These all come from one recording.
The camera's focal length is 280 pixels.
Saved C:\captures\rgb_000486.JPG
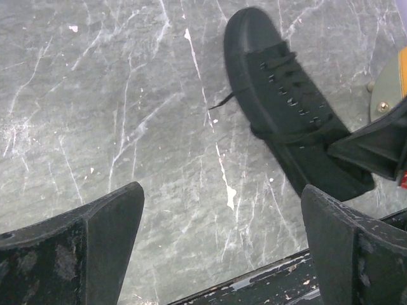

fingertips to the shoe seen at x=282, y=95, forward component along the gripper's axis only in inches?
6.4 in

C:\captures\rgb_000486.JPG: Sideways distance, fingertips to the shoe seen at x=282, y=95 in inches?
2.3 in right

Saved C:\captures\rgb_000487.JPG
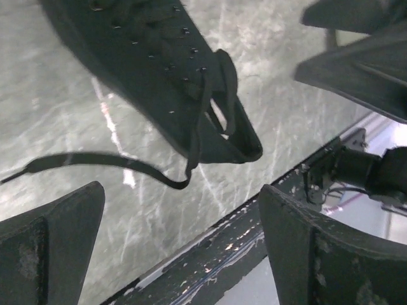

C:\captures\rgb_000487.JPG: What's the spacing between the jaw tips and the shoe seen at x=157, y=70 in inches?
4.2 in

